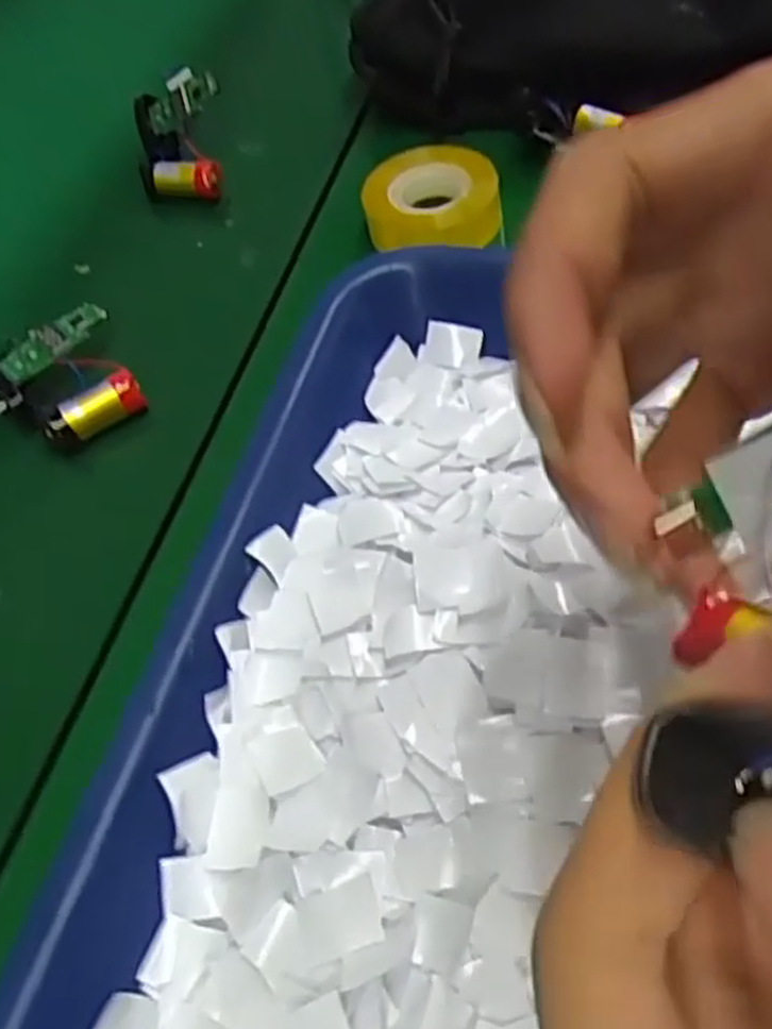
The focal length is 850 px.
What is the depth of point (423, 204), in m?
0.35
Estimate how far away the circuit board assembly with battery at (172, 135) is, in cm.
39.3
